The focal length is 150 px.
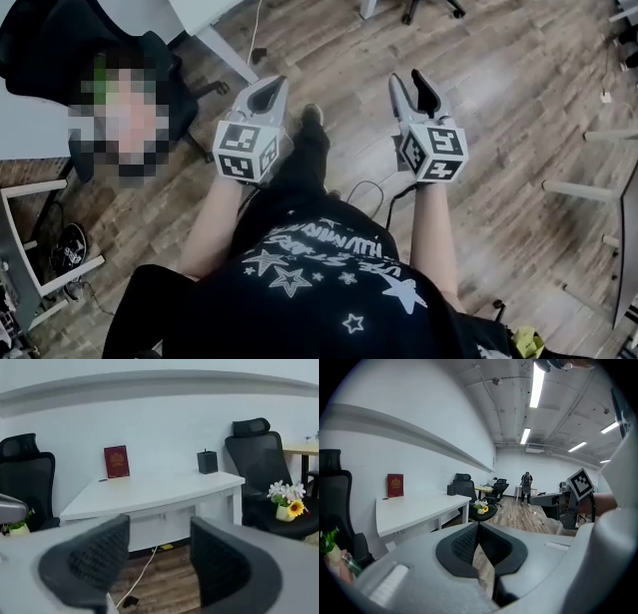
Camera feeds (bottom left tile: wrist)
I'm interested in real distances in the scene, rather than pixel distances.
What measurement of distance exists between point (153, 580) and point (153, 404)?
1319 mm

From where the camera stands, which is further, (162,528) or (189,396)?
(162,528)

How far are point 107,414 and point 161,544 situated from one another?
116.5 cm

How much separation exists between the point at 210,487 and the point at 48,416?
1189 millimetres

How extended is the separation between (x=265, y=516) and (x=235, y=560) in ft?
3.17

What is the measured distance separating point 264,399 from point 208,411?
0.77m

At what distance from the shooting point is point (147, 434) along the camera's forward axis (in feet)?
3.65

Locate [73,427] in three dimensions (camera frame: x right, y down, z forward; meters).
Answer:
(-0.635, -0.397, 0.981)

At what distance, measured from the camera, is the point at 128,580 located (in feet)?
3.71

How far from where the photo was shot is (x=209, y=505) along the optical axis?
4.572 ft

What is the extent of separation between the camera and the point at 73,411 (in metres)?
0.95

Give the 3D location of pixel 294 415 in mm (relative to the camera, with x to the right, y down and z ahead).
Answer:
(1734, -774, 1434)

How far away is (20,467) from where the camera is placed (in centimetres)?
84.8

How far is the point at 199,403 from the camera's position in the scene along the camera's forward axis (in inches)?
44.45

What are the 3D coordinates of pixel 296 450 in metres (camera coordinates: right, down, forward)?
(1.211, -0.238, 1.077)

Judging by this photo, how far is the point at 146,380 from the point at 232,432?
0.90 m

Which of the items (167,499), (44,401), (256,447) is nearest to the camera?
(167,499)

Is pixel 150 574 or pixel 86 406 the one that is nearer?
pixel 86 406

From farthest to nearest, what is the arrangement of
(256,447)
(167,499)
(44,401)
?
(256,447), (44,401), (167,499)

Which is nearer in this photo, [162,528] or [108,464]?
[108,464]

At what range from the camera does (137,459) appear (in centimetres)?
114.6

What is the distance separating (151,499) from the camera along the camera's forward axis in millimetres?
629

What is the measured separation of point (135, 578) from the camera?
3.779 feet
